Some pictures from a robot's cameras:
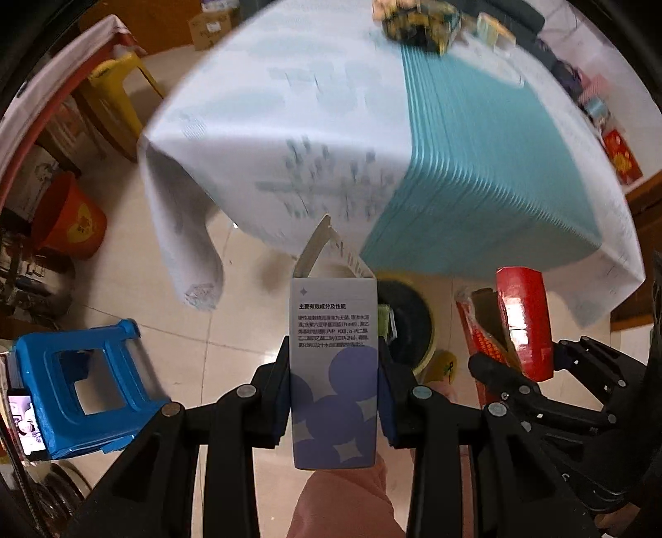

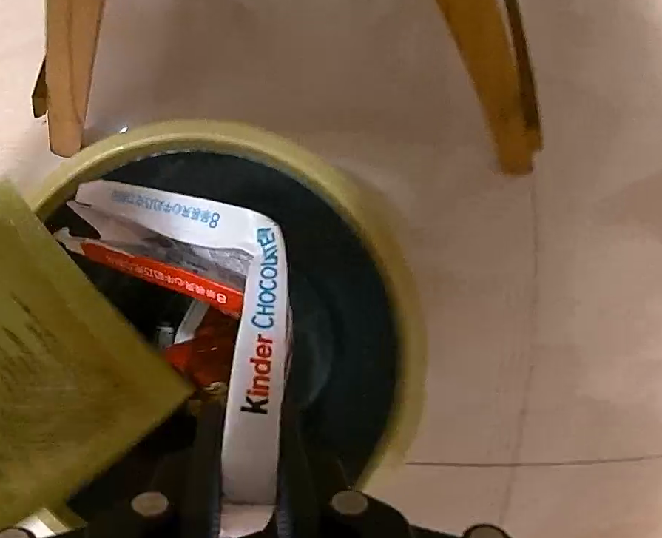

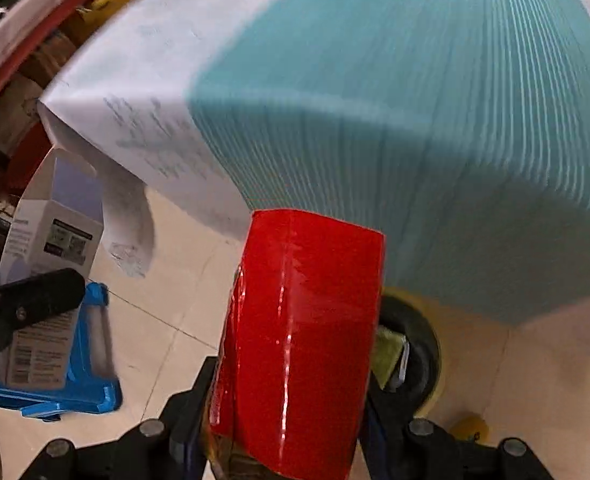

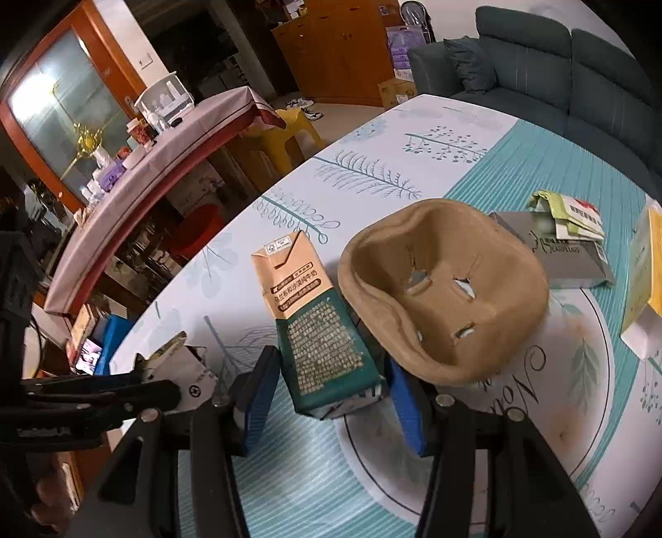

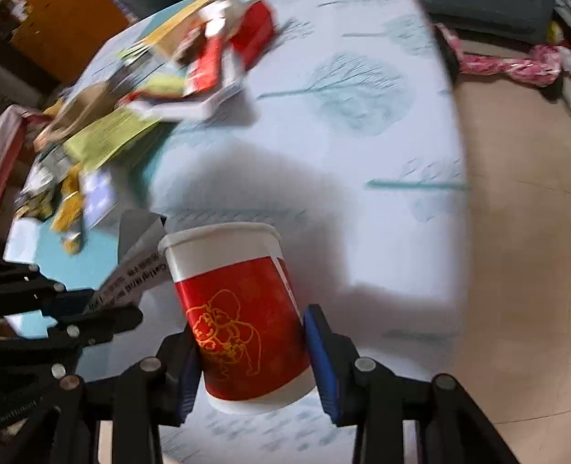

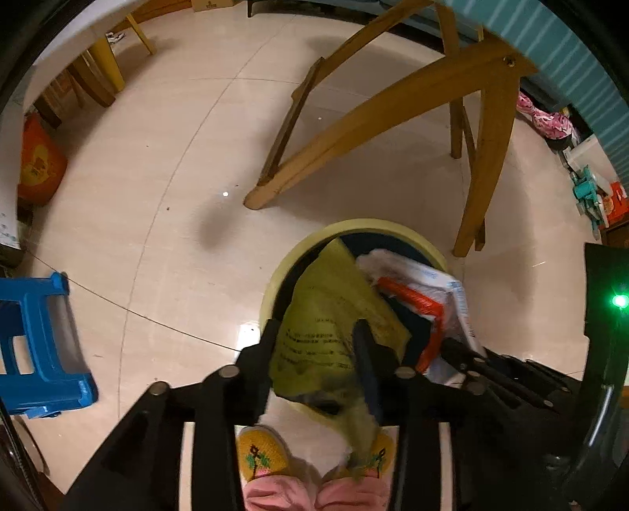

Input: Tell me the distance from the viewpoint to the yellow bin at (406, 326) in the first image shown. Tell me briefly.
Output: The depth is 65.6 cm.
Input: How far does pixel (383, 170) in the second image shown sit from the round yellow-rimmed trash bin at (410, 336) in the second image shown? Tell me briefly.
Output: I get 29.9 cm.
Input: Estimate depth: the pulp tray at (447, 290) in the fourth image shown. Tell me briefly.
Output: Looks like 15.6 cm.
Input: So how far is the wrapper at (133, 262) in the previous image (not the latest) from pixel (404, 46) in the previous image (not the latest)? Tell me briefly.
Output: Roughly 27.9 cm.
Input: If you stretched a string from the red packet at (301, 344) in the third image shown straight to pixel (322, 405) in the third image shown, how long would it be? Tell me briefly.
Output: Around 1.8 cm.
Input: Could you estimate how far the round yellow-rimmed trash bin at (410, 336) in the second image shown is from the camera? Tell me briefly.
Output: Looks like 21.0 cm.
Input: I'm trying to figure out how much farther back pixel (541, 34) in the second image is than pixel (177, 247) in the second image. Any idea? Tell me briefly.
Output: By about 37.1 cm.
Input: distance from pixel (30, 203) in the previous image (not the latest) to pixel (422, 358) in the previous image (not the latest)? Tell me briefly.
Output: 43.6 cm or so.
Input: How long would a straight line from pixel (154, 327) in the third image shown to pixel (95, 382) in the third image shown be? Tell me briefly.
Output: About 23.3 cm.
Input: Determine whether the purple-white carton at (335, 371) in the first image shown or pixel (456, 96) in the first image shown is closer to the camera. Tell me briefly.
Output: Should be the purple-white carton at (335, 371) in the first image shown.
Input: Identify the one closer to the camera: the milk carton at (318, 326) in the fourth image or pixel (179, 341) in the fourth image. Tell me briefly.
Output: the milk carton at (318, 326) in the fourth image
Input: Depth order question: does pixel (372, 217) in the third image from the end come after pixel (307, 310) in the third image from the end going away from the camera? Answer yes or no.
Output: yes
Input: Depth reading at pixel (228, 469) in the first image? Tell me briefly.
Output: Approximately 4.5 cm.
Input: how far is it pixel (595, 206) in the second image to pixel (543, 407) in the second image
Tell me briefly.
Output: About 24.6 cm apart.
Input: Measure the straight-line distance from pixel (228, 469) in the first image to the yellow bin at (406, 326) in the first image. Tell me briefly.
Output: Best guess: 65.7 cm.
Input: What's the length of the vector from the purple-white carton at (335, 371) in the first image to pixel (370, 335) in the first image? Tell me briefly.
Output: About 1.8 cm apart.
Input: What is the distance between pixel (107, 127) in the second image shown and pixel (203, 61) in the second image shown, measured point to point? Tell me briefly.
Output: Roughly 13.7 cm in a straight line.
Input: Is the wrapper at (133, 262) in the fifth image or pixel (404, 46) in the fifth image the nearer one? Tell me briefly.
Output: It looks like the wrapper at (133, 262) in the fifth image is nearer.
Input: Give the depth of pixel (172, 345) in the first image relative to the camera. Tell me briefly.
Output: 69.3 cm.
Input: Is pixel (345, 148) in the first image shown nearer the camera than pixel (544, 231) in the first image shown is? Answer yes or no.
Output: yes
